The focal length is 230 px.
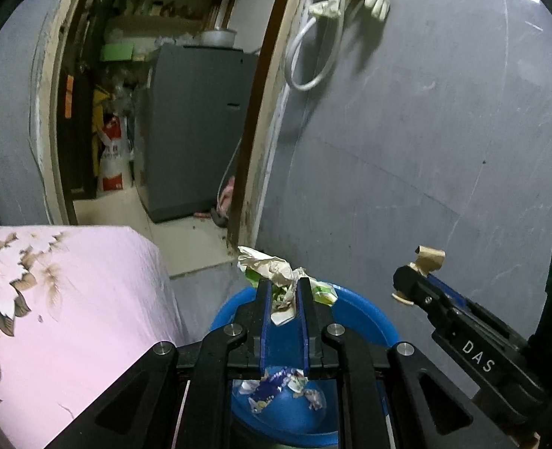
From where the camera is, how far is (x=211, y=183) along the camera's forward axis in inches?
44.00

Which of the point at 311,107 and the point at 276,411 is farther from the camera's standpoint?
the point at 311,107

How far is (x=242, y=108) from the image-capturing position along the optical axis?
997 mm

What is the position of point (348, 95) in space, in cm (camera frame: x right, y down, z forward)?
(21.5, -38.6, 58.7)

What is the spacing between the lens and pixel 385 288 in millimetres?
598

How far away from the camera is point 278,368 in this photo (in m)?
0.453

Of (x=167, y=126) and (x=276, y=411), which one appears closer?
(x=276, y=411)

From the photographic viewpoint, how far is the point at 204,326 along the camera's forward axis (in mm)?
686

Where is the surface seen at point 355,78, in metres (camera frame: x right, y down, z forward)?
(0.233, -0.434, 0.550)

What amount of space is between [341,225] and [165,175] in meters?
0.790

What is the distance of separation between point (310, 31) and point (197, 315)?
1036 millimetres

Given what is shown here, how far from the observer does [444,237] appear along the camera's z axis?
0.442 meters

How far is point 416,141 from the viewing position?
1.510 ft

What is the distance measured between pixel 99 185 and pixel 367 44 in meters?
1.591

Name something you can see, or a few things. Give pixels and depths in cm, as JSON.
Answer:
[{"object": "crumpled white-and-green wrapper", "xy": [280, 274], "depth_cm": 13.0}, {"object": "desk", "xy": [92, 292], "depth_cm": 14.7}, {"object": "grey refrigerator", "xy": [194, 131], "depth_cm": 91.6}, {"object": "blue plastic basin", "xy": [365, 326], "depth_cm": 32.7}]

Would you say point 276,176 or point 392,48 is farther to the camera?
point 276,176

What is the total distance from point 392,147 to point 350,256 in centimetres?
35.5

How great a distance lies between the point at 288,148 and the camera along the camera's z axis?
2.618ft
